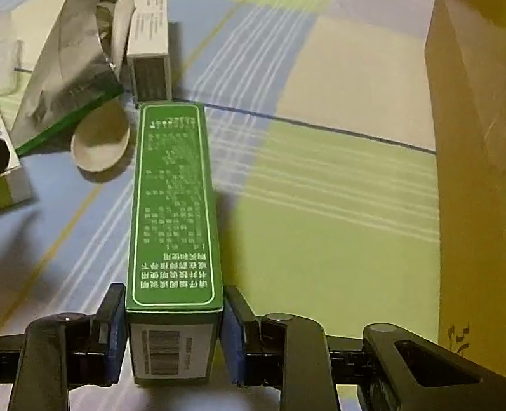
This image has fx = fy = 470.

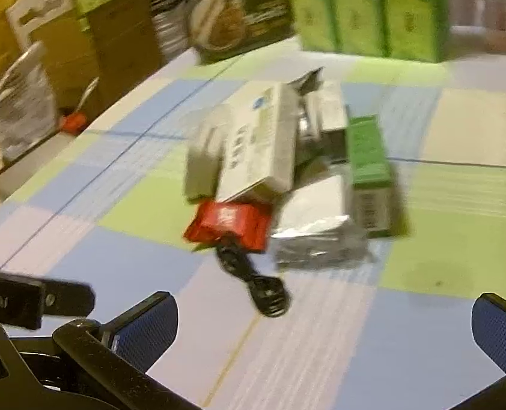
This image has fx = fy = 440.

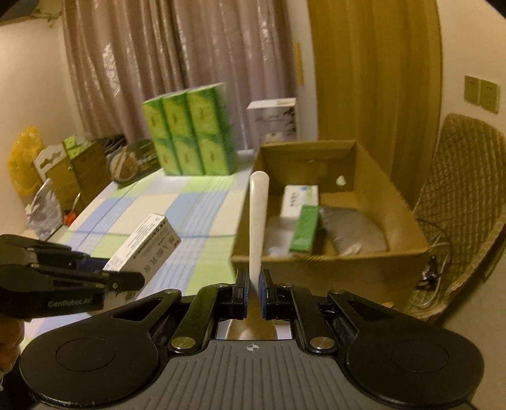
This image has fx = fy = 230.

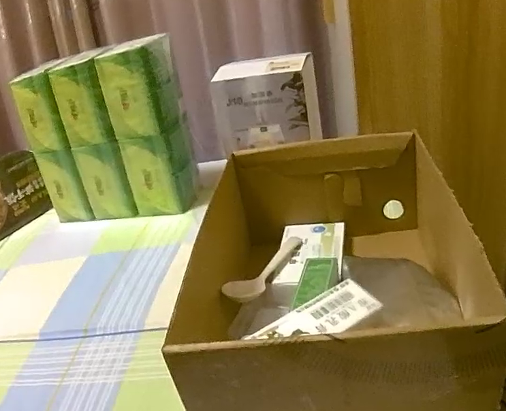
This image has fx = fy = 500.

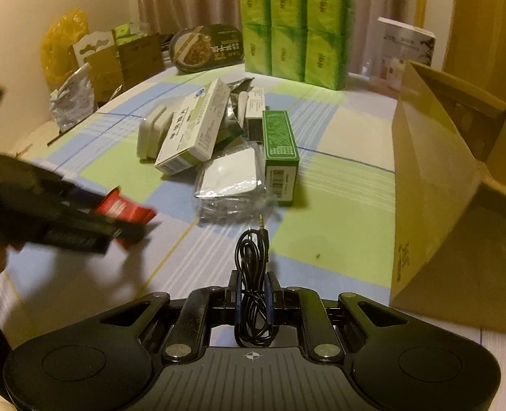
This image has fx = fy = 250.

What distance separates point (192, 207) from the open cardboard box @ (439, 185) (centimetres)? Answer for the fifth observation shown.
21.1
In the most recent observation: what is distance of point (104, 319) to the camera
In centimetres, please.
6.4
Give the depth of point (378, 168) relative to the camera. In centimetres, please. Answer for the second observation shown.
32.4
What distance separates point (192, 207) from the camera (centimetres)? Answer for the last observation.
24.4
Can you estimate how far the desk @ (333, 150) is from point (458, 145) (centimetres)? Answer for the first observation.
7.4
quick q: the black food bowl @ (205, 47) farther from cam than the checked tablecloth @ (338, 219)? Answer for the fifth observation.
Yes.
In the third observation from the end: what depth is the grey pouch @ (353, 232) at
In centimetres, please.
32.5
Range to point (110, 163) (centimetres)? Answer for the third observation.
67.6
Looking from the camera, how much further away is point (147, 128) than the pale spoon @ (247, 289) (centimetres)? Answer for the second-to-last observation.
23.9
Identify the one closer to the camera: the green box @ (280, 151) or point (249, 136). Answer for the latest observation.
green box @ (280, 151)
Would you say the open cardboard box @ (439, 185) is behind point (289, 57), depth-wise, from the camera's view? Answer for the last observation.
No.
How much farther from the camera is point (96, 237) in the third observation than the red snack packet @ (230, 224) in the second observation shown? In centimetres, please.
14.4
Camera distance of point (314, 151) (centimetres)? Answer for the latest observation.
31.0
